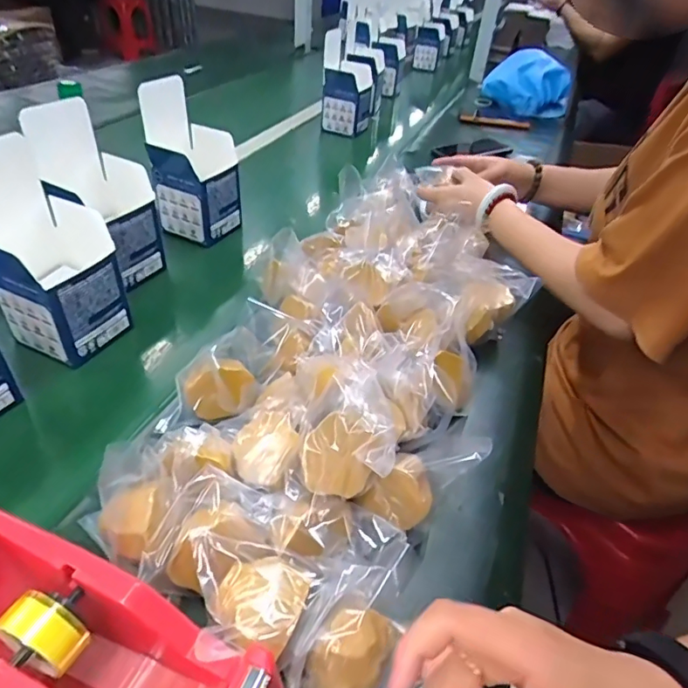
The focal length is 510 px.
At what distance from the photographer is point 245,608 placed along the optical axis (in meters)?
0.281

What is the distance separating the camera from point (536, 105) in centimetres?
107.4

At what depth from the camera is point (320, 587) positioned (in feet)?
0.951

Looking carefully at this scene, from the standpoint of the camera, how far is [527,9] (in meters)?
1.238

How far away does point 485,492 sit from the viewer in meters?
0.405

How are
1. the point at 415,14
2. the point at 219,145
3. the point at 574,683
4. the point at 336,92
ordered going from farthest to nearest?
the point at 415,14 > the point at 336,92 > the point at 219,145 > the point at 574,683

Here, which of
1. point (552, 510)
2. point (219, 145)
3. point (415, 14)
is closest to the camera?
point (219, 145)

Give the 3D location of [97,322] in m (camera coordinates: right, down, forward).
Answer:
(-0.234, -0.020, 0.481)

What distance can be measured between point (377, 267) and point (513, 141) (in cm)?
70.0

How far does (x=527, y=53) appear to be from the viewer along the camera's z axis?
0.989 meters

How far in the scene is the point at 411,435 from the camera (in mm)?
400

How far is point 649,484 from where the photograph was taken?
570mm

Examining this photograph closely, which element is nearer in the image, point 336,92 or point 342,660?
point 342,660

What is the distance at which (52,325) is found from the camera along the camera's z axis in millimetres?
450

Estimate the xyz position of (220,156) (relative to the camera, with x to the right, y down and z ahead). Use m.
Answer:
(-0.159, -0.241, 0.652)

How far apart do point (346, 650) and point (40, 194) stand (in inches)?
18.18

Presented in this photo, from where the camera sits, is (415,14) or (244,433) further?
(415,14)

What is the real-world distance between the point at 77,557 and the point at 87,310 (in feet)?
0.873

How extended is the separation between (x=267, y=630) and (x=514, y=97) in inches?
46.08

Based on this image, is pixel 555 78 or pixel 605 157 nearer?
pixel 555 78

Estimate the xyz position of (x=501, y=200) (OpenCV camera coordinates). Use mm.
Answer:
(194, -176, 623)

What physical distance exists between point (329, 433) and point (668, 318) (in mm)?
319

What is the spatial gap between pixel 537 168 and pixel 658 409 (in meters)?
0.374
